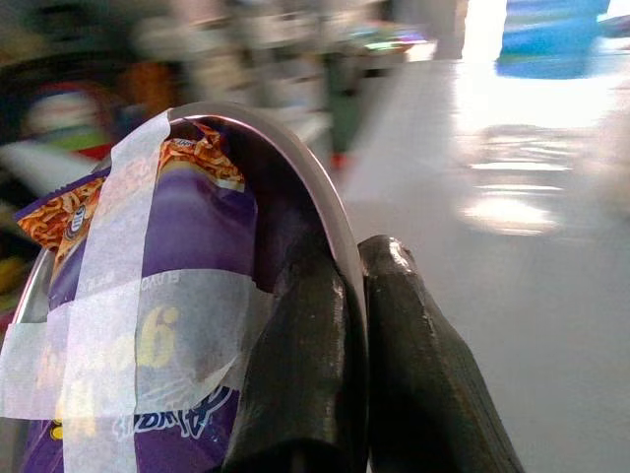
<question>Taking depth into account, what's the distance between the surface at <448, 247> and the surface at <388, 130> in centimetres? Roughly is fine. Reply in plain English.</question>
<answer>Estimated: 23 centimetres.</answer>
<question>Would you say the surface at <124, 355> or the surface at <498, 47> is farther from the camera? Reply in plain English.</question>
<answer>The surface at <498, 47> is the farther one.</answer>
<question>So how far is the purple packet at <148, 326> from the surface at <519, 24> in centimetres? Roughly is fine. Reply in plain English.</question>
<answer>Around 21 centimetres, point to point.</answer>
